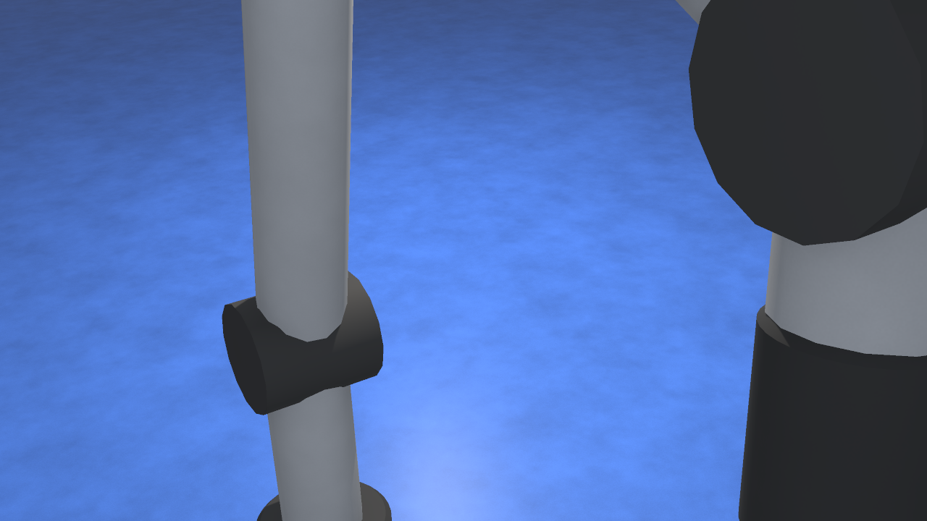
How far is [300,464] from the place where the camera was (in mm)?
693

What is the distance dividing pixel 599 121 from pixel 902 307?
1354mm

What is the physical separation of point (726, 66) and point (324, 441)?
1.557 ft

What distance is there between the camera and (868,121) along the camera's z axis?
0.792 ft

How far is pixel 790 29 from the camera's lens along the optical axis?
0.254 m

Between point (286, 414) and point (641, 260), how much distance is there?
59.7 cm

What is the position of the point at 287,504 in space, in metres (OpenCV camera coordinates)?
(-0.122, 0.169, 0.717)

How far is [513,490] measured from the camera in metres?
0.822

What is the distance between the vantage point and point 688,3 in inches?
11.79

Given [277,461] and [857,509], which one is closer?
[857,509]

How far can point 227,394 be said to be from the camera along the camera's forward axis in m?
0.957

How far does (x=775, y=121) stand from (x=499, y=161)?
1.199 m

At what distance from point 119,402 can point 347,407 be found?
1.149 feet

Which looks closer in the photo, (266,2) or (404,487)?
(266,2)

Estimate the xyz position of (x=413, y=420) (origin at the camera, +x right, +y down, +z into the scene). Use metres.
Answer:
(-0.044, 0.141, 0.911)

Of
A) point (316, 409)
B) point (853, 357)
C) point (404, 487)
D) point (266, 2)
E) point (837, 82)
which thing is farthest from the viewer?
point (404, 487)

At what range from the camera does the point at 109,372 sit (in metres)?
0.998

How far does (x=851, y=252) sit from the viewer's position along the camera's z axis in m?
0.269

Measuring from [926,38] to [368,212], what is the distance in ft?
3.645

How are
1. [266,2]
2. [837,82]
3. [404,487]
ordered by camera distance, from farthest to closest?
[404,487] > [266,2] > [837,82]

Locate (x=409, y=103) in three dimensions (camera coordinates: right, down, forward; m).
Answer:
(-0.089, -0.257, 1.706)

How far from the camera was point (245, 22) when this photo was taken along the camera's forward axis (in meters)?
0.531
